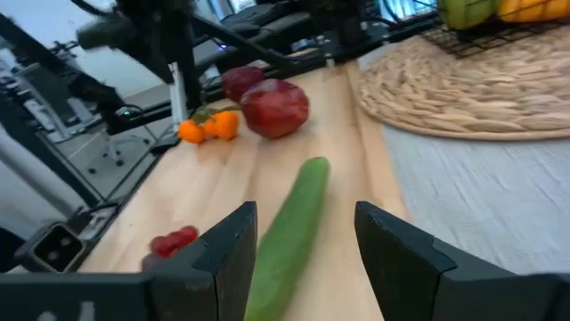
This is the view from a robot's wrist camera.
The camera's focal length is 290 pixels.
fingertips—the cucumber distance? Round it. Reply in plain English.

Right now, the cucumber is 4 inches from the gripper tips.

